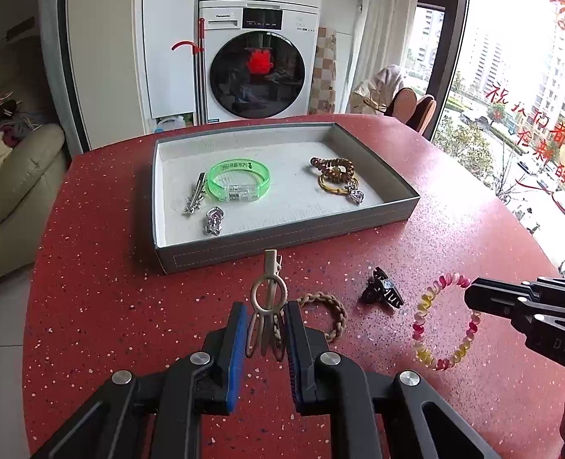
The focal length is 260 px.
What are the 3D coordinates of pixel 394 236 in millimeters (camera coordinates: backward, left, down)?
(-277, -129, 6)

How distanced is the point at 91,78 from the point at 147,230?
879 mm

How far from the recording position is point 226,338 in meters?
0.088

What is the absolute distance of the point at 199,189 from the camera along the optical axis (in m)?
0.278

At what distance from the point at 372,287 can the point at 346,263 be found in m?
0.039

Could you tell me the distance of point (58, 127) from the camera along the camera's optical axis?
0.680m

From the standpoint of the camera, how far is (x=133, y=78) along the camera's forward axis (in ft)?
2.336

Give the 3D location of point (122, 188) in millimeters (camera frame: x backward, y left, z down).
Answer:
(-294, 211, -58)

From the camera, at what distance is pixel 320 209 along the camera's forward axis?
288 mm

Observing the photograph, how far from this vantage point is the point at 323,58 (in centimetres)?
121.9

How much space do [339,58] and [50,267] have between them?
5.616 feet

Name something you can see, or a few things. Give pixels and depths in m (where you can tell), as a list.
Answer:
- gold bracelet [330,189]
- green bangle [239,179]
- silver clip [194,197]: 0.271 m
- beige metal hair clip [268,287]
- sofa [1,174]
- silver charm [213,220]: 0.250 m

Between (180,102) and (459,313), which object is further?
(180,102)

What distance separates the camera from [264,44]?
1025 mm

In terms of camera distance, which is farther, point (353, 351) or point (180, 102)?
point (180, 102)

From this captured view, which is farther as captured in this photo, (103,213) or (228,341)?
(103,213)

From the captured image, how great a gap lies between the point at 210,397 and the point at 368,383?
0.049 m

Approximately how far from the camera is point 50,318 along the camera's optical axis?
15.6 cm
